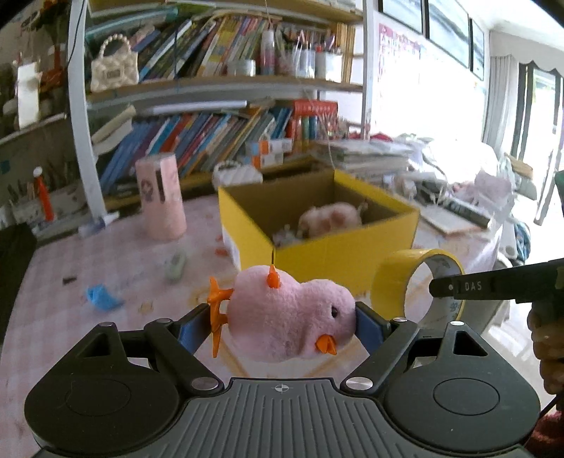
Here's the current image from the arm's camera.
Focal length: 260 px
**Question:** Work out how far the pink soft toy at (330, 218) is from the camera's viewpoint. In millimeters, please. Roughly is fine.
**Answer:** 408

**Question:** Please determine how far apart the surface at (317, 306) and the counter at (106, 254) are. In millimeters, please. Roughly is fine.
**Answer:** 503

